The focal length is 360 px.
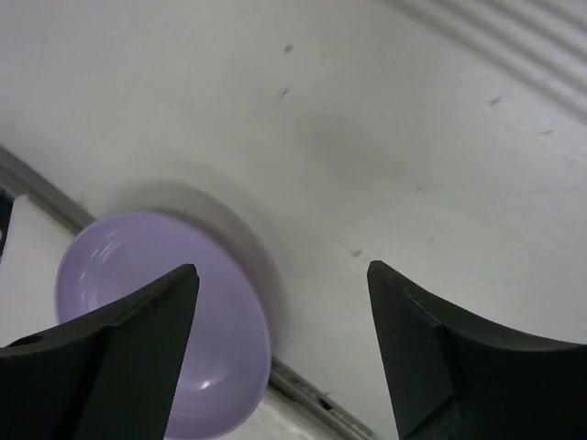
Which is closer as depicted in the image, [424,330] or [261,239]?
[424,330]

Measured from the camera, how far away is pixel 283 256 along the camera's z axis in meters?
0.266

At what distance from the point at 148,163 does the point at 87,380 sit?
24.1cm

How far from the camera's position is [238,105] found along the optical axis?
248mm

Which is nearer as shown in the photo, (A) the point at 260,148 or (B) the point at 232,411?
(A) the point at 260,148

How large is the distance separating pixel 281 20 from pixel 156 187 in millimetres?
156

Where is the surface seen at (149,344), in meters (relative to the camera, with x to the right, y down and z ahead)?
(-0.040, 0.034, 0.100)

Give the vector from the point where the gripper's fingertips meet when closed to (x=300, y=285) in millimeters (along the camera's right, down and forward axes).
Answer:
(9, 27, 118)

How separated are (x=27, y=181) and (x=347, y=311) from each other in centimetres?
32.0

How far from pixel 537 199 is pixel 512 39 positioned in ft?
0.285

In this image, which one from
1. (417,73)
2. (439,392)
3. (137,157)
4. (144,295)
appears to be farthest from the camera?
(137,157)

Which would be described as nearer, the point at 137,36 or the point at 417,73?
the point at 417,73

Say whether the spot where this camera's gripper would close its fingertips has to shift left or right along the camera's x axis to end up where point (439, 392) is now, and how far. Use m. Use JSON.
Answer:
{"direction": "right", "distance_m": 0.036}

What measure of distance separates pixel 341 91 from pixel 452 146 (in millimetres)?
74

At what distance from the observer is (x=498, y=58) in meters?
0.192

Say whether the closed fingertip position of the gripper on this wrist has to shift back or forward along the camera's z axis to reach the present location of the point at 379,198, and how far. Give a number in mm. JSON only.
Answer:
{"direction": "forward", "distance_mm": 83}

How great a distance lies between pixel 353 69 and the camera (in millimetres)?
218

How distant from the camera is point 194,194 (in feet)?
0.913

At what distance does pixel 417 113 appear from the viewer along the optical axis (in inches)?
8.34

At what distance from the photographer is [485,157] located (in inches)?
8.10

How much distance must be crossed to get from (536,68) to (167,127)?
0.238 m

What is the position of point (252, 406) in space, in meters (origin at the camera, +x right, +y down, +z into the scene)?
(-0.034, 0.148, 0.289)

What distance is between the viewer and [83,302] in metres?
0.339

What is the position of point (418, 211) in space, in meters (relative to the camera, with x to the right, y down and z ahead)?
(0.077, -0.007, 0.226)

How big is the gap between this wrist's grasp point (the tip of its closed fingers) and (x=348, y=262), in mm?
109

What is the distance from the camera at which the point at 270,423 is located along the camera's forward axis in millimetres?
308

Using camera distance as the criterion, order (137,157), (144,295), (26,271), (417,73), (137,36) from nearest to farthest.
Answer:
(144,295) < (417,73) < (137,36) < (137,157) < (26,271)
